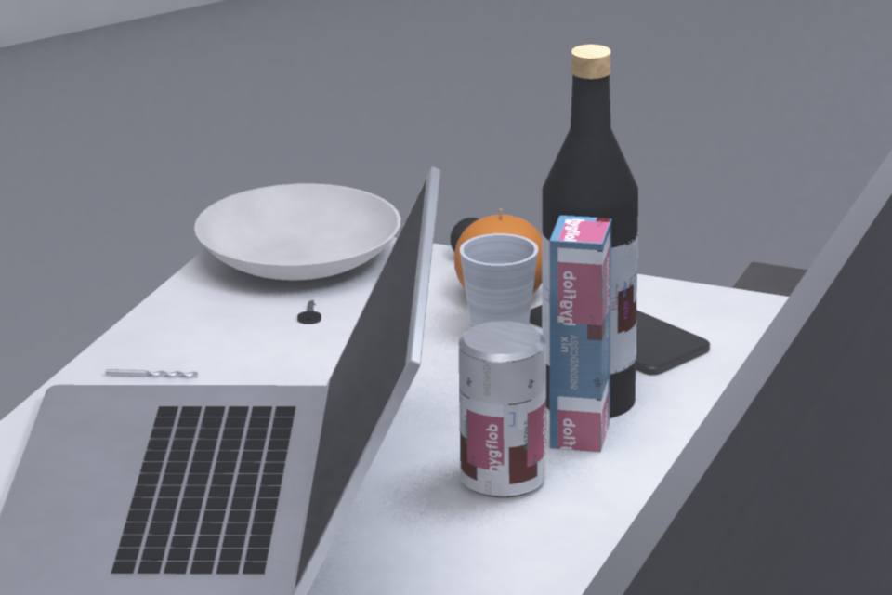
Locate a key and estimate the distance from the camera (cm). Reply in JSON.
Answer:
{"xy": [309, 315], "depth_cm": 241.7}

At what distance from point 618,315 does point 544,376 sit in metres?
0.130

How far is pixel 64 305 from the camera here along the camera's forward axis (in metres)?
4.230

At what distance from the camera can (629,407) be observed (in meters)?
2.250

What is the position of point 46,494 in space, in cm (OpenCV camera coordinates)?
(-30.4, 15.0, 211.4)

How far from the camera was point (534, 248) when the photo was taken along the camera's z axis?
234.2 cm

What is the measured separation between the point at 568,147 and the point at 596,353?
0.163 metres

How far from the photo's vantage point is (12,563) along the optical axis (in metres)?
2.020

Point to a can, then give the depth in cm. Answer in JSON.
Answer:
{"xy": [502, 409], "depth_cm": 208.6}

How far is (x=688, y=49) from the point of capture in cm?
522.1

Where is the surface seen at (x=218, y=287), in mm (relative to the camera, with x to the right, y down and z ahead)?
(-203, -9, 2481)

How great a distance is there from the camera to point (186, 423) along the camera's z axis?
2215 mm

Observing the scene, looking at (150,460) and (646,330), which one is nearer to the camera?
(150,460)

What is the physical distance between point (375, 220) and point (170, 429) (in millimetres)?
424

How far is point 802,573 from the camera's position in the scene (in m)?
1.844

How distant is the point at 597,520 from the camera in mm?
2089

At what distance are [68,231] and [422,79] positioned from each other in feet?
2.897

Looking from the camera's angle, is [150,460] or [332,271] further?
[332,271]

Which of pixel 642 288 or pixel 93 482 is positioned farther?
pixel 642 288
